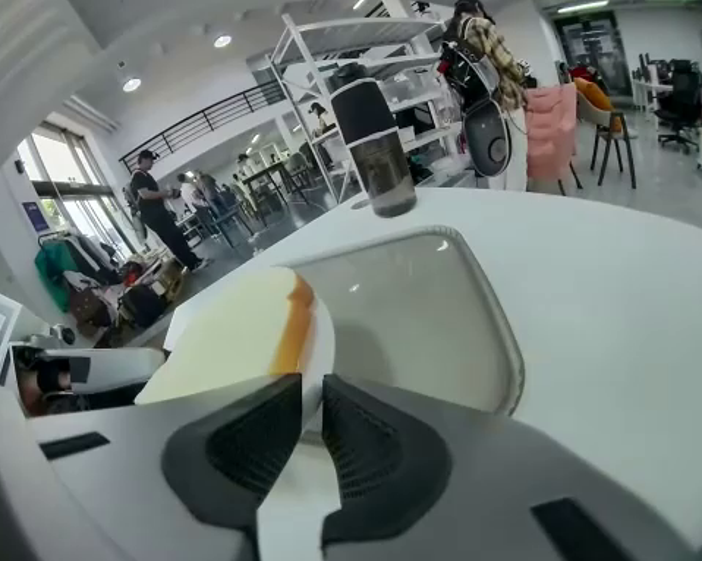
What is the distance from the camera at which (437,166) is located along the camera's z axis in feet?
7.870

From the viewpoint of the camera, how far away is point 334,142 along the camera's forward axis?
1771 mm

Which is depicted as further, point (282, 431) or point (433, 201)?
point (433, 201)

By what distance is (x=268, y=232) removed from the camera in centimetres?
261.4

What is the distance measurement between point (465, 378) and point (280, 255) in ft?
1.268

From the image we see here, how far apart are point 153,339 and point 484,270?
2.522 m

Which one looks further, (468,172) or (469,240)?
(468,172)

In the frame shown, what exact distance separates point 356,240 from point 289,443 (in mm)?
306

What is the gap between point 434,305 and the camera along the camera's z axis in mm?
193

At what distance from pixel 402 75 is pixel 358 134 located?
7.528 ft

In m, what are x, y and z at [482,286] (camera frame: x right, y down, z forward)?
(0.116, 0.006, 0.186)

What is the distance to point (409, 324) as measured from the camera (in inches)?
7.40

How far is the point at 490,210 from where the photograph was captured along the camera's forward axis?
0.286 metres

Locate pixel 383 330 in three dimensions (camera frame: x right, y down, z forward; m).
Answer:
(0.028, 0.043, 0.193)

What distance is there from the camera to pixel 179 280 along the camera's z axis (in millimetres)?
2315

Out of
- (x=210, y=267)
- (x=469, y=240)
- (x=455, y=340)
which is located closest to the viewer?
(x=455, y=340)

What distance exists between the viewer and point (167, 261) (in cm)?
231.8
